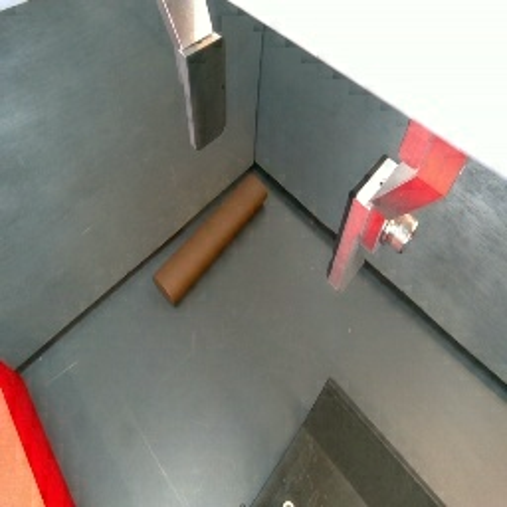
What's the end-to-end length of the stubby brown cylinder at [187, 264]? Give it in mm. 151
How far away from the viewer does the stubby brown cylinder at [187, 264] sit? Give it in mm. 322
